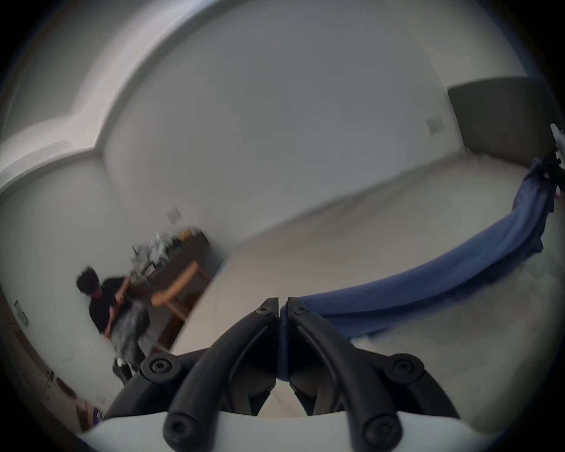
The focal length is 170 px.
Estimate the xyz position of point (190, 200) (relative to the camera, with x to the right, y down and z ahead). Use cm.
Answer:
(-71.1, -20.5, 116.3)

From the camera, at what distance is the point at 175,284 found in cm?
86.1

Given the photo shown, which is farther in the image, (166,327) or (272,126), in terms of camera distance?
(166,327)

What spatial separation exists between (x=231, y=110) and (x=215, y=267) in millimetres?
1287

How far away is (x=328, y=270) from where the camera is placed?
0.55 metres

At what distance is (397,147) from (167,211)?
5.990 ft

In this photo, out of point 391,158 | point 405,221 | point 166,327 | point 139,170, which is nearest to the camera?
point 405,221

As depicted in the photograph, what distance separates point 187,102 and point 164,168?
1.791 feet

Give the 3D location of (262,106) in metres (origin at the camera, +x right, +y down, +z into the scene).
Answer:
(-0.124, -0.724, 0.836)

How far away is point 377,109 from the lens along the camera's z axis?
2.461 feet

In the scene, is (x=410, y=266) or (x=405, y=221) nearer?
(x=410, y=266)

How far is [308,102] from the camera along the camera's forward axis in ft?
2.62

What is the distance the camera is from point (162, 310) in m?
1.44

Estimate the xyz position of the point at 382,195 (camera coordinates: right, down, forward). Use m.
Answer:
(0.538, -0.169, 0.787)

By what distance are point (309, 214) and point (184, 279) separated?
0.88m

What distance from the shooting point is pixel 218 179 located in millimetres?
1069

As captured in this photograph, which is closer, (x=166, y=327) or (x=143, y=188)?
(x=143, y=188)

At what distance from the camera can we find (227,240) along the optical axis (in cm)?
128.8

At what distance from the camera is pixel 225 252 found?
4.421ft

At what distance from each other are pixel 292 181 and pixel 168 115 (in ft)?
3.56

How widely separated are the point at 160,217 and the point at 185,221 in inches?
12.43

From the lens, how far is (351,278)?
46.6cm

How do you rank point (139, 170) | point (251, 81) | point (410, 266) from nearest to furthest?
point (410, 266)
point (251, 81)
point (139, 170)
